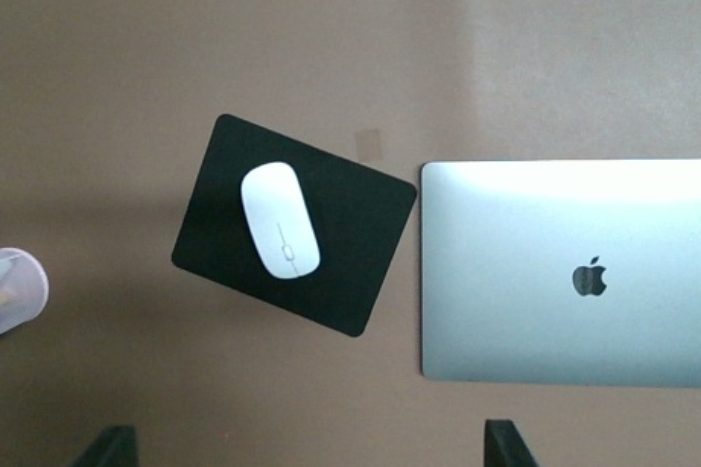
### how far should the hand go to the side and up or down to be in front of the white mouse at pixel (280, 227)
Report lengths in mm.
Left 57mm / up 13mm

### What's the approach distance from the fingertips to the white mouse at pixel (280, 227), in mm?
Roughly 392mm

### How big is the sideways gap from the hand to the silver-grey laptop at pixel (584, 273), and which way, in mm?
Right 223mm

### find the forward offset of the silver-grey laptop at pixel (584, 273) from the fingertips along the gripper's axis
Report lengths in mm.
Roughly 374mm

